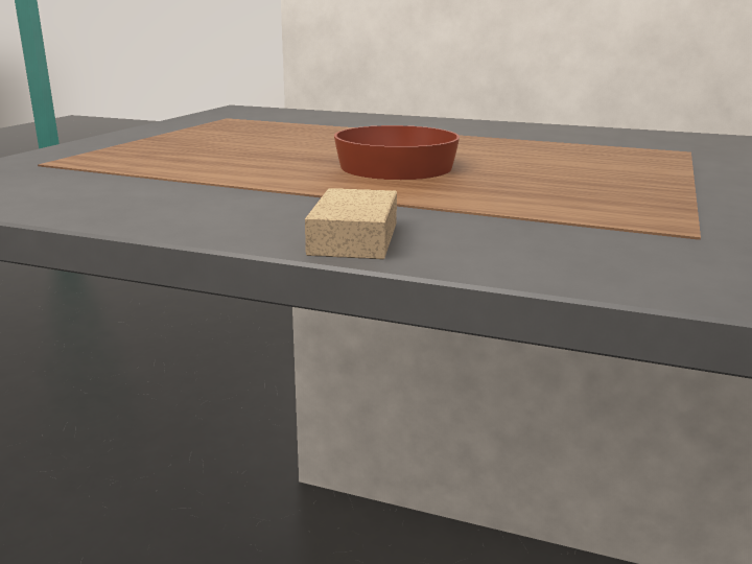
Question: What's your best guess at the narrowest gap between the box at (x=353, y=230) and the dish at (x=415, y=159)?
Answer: 114 mm

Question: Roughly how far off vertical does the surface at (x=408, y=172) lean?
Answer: 13°

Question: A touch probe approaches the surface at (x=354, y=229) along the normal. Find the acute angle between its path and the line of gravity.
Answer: 90°

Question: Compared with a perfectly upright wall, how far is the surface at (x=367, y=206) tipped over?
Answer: 90°

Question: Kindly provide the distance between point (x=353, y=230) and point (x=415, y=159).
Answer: 191 mm

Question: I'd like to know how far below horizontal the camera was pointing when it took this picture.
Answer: 21°

